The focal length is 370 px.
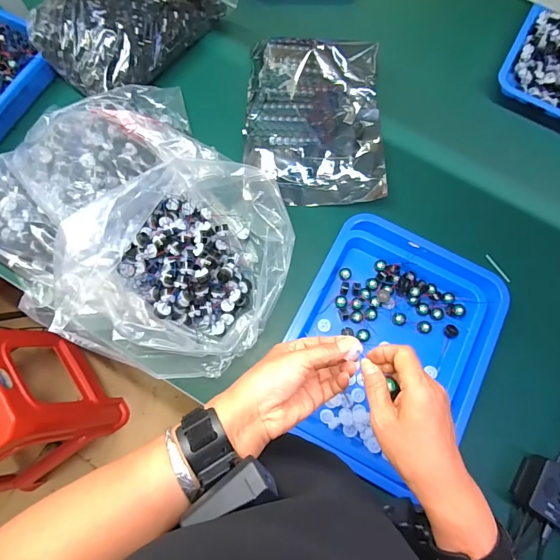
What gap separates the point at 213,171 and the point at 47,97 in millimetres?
439

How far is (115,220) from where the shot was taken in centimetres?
46.7

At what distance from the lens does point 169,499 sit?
0.903ft

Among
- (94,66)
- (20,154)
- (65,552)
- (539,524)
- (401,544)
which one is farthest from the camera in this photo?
(94,66)

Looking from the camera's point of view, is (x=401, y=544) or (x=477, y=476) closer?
(x=401, y=544)

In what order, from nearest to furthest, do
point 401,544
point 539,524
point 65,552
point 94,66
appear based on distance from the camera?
1. point 65,552
2. point 401,544
3. point 539,524
4. point 94,66

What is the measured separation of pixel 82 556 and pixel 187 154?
53.1cm

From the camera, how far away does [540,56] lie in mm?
744

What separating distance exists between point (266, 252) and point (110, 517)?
1.392 ft

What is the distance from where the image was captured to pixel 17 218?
1.919 feet

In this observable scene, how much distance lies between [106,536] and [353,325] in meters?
0.44

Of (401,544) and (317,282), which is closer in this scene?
(401,544)

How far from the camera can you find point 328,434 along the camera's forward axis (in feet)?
1.82

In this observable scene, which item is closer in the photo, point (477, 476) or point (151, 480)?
point (151, 480)

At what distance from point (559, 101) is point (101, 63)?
2.852 feet

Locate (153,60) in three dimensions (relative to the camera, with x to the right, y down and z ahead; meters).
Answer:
(-0.240, -0.416, 0.699)

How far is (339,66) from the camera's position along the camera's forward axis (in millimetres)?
706

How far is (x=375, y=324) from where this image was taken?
610mm

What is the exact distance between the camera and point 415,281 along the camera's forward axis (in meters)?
0.61

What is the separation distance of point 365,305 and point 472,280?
0.18 meters

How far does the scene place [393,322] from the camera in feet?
2.00

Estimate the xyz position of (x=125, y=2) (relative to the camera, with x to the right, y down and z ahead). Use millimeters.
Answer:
(-277, -500, 664)

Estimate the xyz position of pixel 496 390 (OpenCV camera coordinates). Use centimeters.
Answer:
(38.0, 19.3, 64.8)
